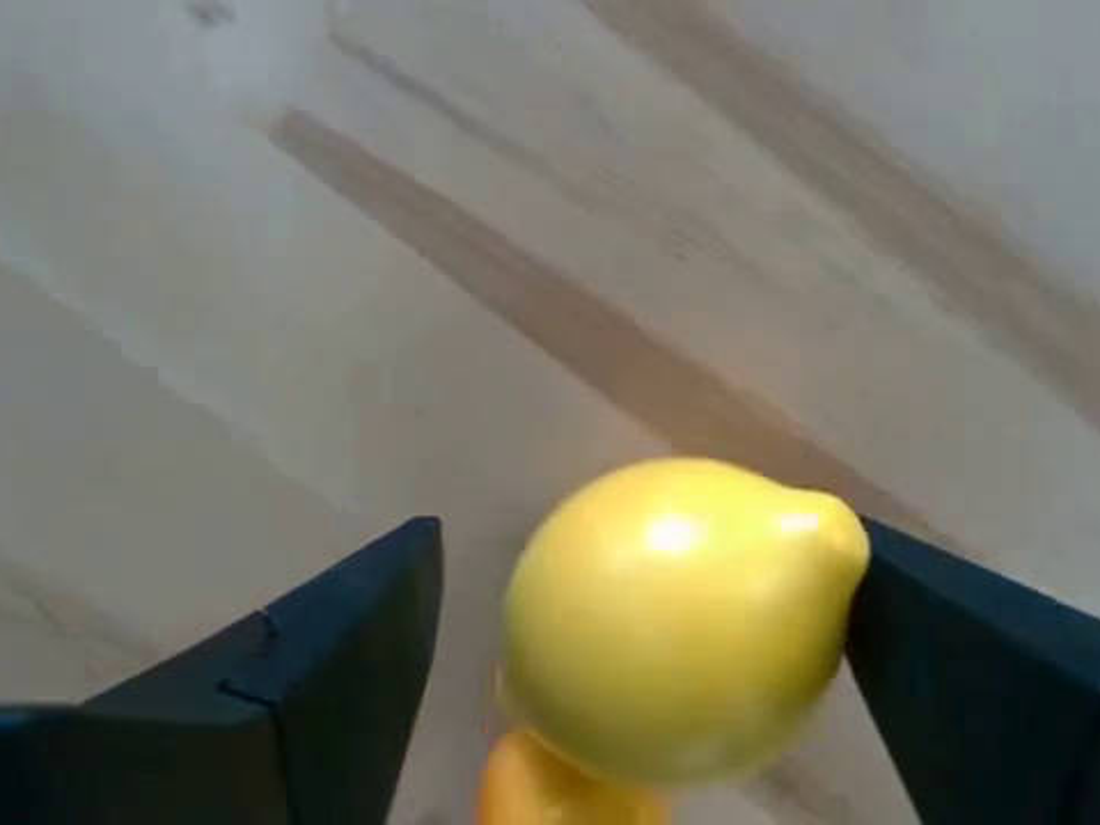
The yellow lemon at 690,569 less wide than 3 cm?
No.

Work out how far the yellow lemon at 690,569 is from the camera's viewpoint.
Around 8.8 cm.

